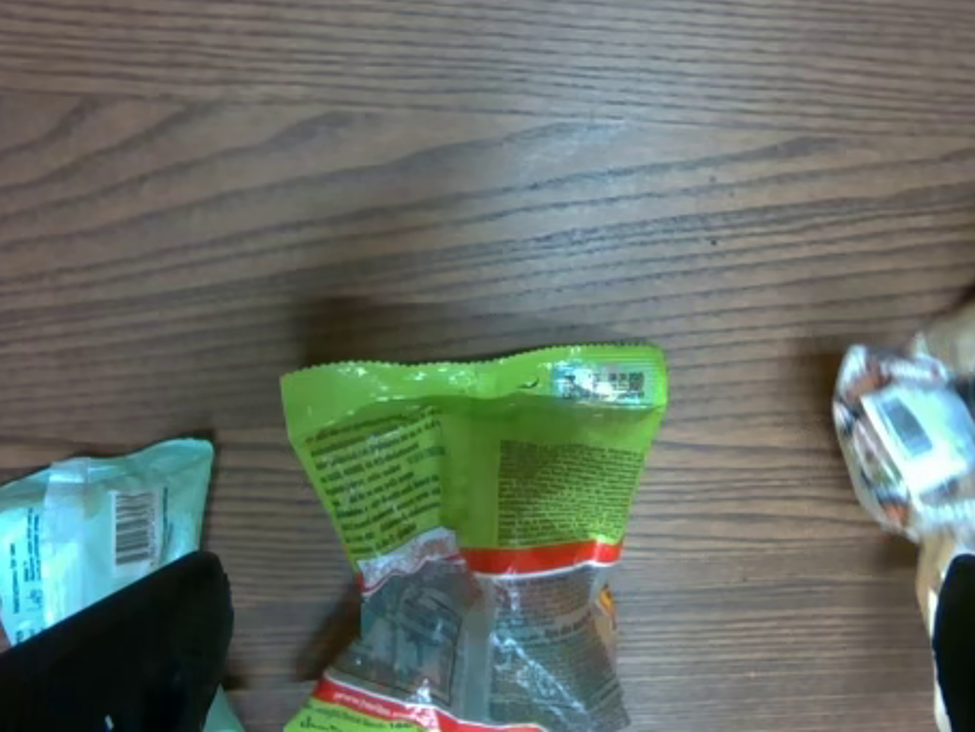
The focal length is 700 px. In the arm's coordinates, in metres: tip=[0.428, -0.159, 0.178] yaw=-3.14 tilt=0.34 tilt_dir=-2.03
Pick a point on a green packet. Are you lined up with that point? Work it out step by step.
Green packet: pixel (473, 460)
Going straight down, the gripper lands at: (499, 368)
Gap right in the image ≈ -0.010 m
Gap up in the image ≈ -0.030 m
Image right, in the arm's axes = (cos(yaw), sin(yaw)) = (cos(-3.14), sin(-3.14)) = (-1.000, -0.002)
Image up, in the arm's axes = (-sin(yaw), cos(yaw)) = (0.002, -1.000)
Move = gap right × image right + gap up × image up = -0.010 × (-1.000, -0.002) + (-0.030) × (0.002, -1.000) = (0.010, 0.030) m
Target = tip + move = (0.428, -0.159) + (0.010, 0.030) = (0.438, -0.129) m
Length of the move = √(0.010² + 0.030²) = 0.032 m
Lined up (within 0.02 m)? 0.032 ≥ 0.02, so no
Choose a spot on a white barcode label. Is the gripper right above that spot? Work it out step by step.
White barcode label: pixel (930, 434)
Going straight down, the gripper lands at: (499, 368)
Gap right in the image ≈ 0.175 m
Gap up in the image ≈ -0.027 m
Image right, in the arm's axes = (cos(yaw), sin(yaw)) = (cos(-3.14), sin(-3.14)) = (-1.000, -0.002)
Image up, in the arm's axes = (-sin(yaw), cos(yaw)) = (0.002, -1.000)
Move = gap right × image right + gap up × image up = 0.175 × (-1.000, -0.002) + (-0.027) × (0.002, -1.000) = (-0.175, 0.027) m
Target = tip + move = (0.428, -0.159) + (-0.175, 0.027) = (0.253, -0.132) m
Length of the move = √((-0.175)² + 0.027²) = 0.177 m
Lined up (within 0.02 m)? 0.177 ≥ 0.02, so no
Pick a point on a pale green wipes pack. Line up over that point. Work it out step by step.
Pale green wipes pack: pixel (86, 524)
Going straight down, the gripper lands at: (499, 368)
Gap right in the image ≈ -0.141 m
Gap up in the image ≈ -0.050 m
Image right, in the arm's axes = (cos(yaw), sin(yaw)) = (cos(-3.14), sin(-3.14)) = (-1.000, -0.002)
Image up, in the arm's axes = (-sin(yaw), cos(yaw)) = (0.002, -1.000)
Move = gap right × image right + gap up × image up = -0.141 × (-1.000, -0.002) + (-0.050) × (0.002, -1.000) = (0.141, 0.050) m
Target = tip + move = (0.428, -0.159) + (0.141, 0.050) = (0.569, -0.109) m
Length of the move = √(0.141² + 0.050²) = 0.150 m
Lined up before the move (within 0.02 m)? 0.150 ≥ 0.02, so no
